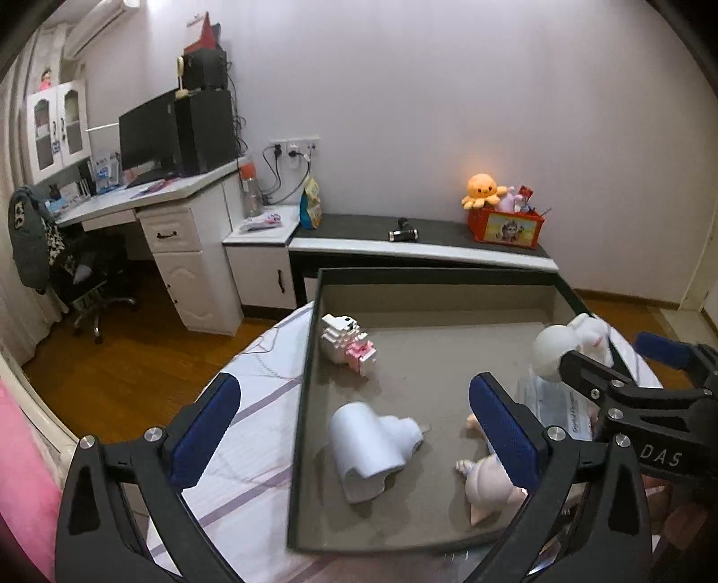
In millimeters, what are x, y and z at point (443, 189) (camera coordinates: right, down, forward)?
(435, -509, 1206)

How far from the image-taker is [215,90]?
0.835 metres

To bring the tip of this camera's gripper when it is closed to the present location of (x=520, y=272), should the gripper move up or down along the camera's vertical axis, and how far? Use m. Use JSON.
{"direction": "up", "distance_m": 0.060}

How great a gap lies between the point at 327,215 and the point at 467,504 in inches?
52.55

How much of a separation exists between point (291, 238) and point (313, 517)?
3.550 ft

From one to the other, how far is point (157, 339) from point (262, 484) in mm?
1437

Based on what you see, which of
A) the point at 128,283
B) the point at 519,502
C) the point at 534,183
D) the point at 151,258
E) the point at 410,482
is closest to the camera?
the point at 519,502

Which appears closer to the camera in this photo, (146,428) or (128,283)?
(146,428)

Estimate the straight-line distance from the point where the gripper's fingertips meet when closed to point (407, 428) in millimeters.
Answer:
65

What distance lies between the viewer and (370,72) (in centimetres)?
91.3

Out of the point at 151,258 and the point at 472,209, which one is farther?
the point at 151,258

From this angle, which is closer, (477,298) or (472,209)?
(477,298)

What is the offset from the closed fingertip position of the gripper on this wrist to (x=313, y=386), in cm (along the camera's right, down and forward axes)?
(-2.8, 3.0, 5.7)

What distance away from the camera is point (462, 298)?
0.910 ft

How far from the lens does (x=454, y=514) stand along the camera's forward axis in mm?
132

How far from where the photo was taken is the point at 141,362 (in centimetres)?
106.7

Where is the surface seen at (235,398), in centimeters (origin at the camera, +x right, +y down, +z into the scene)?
(-4.7, 4.2, 10.0)

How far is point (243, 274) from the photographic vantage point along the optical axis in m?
1.174

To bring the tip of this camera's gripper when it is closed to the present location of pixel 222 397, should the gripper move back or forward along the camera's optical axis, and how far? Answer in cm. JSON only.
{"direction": "back", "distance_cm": 4.1}

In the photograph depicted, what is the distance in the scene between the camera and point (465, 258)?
39.37 inches

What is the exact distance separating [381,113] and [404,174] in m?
0.313

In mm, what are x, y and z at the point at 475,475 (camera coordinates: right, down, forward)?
(76, 111, 132)

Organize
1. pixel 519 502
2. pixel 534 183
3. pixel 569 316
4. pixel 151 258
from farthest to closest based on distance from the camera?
pixel 151 258 > pixel 534 183 > pixel 569 316 > pixel 519 502

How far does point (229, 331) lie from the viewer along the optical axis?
1221 millimetres

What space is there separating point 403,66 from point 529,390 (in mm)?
1274

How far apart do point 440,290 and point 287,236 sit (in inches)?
35.79

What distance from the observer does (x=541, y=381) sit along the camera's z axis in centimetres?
17.8
